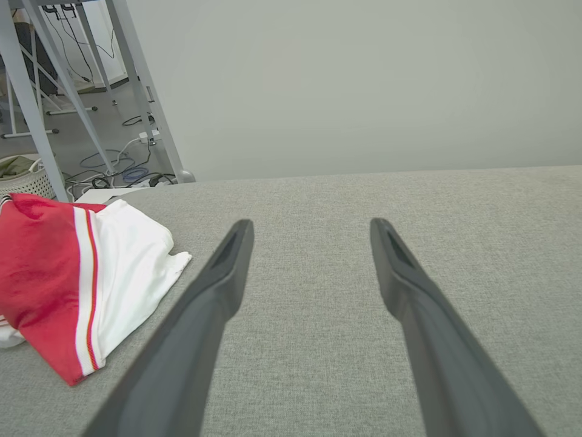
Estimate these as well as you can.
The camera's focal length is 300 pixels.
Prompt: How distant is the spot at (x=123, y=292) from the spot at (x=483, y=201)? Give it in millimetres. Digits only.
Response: 414

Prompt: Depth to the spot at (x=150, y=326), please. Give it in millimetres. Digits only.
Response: 267

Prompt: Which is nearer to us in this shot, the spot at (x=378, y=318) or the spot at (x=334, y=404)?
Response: spot at (x=334, y=404)

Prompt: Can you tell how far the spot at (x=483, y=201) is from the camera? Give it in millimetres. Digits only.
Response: 362

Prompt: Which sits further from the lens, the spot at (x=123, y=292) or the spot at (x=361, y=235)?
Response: spot at (x=361, y=235)

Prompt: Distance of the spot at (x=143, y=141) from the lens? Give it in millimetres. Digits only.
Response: 1595

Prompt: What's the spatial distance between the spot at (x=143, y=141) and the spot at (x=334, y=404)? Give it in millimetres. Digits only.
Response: 1704

